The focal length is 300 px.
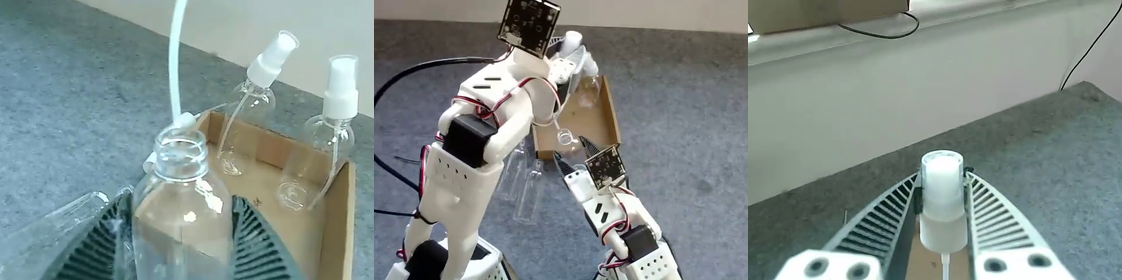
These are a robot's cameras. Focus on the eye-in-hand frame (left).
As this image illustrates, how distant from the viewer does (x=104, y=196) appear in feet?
0.894

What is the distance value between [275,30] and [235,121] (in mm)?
226

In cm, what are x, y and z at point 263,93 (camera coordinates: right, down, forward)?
(6.3, -3.8, 24.7)

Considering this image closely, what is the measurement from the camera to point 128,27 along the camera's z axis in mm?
545

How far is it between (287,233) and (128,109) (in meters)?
0.227

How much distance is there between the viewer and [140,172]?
0.298m

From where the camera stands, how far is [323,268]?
0.760 ft

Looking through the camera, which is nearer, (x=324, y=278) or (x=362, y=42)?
(x=324, y=278)

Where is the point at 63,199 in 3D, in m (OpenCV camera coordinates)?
(-0.108, 0.053, 0.266)

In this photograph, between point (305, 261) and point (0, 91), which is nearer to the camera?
point (305, 261)

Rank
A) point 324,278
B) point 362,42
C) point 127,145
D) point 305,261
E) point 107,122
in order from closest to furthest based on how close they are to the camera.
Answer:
point 324,278 → point 305,261 → point 127,145 → point 107,122 → point 362,42

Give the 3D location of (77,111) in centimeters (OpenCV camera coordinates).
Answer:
(-12.9, -3.4, 35.7)

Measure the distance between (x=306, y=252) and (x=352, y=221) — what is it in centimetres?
4.7

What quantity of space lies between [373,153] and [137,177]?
0.926 feet

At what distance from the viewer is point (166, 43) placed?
0.514 m

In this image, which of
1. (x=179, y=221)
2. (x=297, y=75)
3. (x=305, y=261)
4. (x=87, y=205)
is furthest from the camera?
(x=297, y=75)

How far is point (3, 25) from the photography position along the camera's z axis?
497mm

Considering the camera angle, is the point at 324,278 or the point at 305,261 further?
the point at 305,261

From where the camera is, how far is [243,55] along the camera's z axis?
47.6 centimetres

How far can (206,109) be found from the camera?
39.0 cm

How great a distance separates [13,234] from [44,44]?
1.067 ft

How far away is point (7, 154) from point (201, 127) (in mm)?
192

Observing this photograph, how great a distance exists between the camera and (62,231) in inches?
9.57
